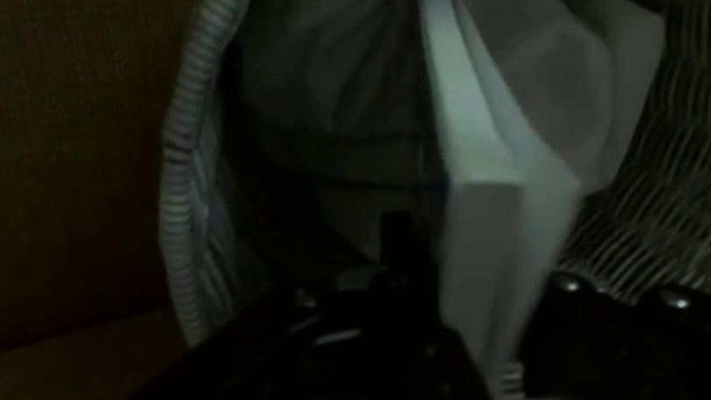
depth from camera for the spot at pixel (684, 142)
That's 0.334m.
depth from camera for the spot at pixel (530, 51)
That's 0.310m.
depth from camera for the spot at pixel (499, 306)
That's 0.132m.
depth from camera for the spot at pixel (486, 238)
That's 0.123m.
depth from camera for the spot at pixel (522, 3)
That's 0.311m.
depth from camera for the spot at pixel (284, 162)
That's 0.398m.
